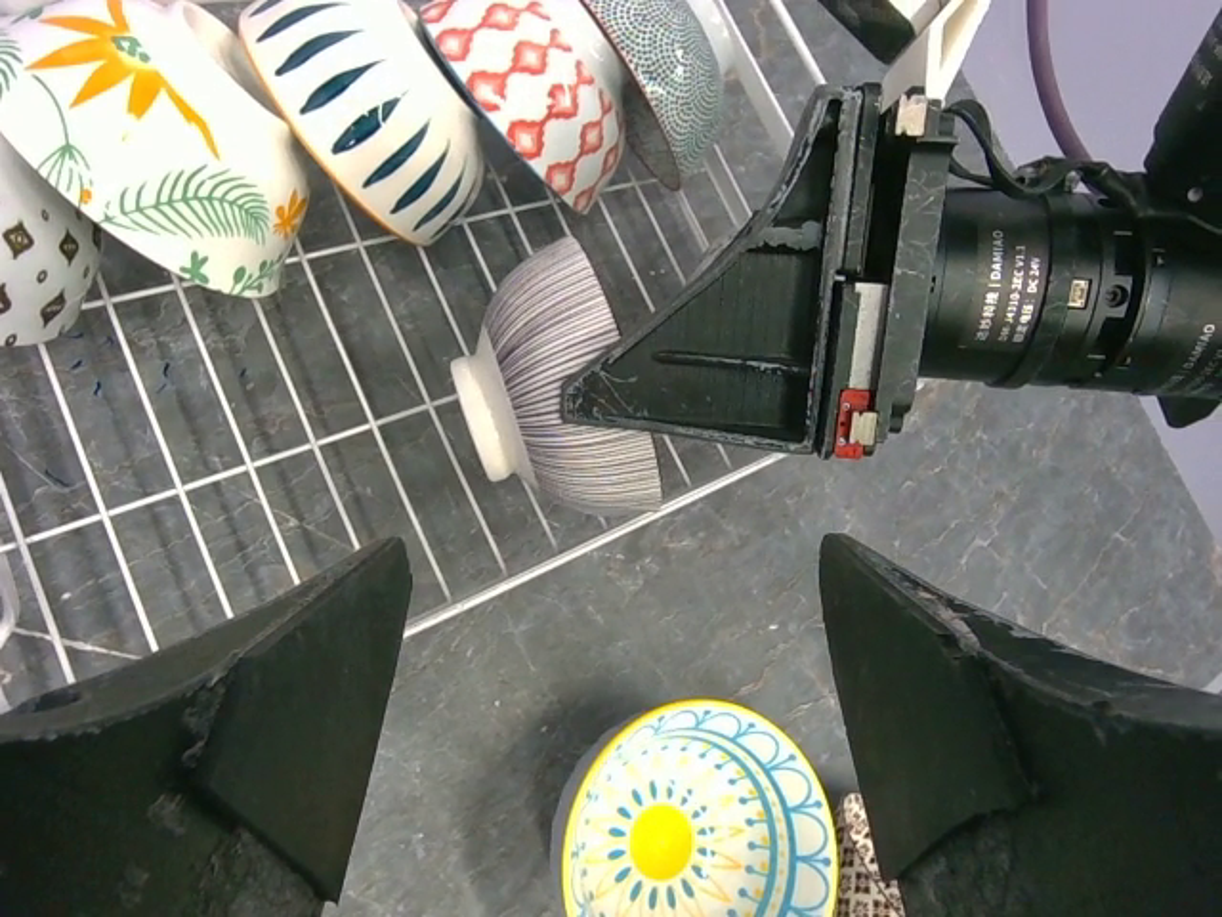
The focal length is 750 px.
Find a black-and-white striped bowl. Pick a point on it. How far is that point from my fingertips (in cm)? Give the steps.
Where the fingertips would meet: at (610, 553), depth ≈ 14.9 cm
Black-and-white striped bowl: at (548, 319), depth ≈ 24.5 cm
Forward = object depth − fingertip depth = 24.5 − 14.9 = 9.6 cm
Right of the fingertips ≈ -2.2 cm
Down from the fingertips ≈ -6.4 cm
Straight-line distance = √(forward² + right² + down²) = √(9.6² + (-2.2)² + (-6.4)²) = 11.7 cm
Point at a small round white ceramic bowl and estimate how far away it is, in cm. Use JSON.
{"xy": [134, 106], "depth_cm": 23.3}
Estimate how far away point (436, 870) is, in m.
0.320
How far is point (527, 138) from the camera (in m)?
0.311
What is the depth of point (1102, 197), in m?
0.205
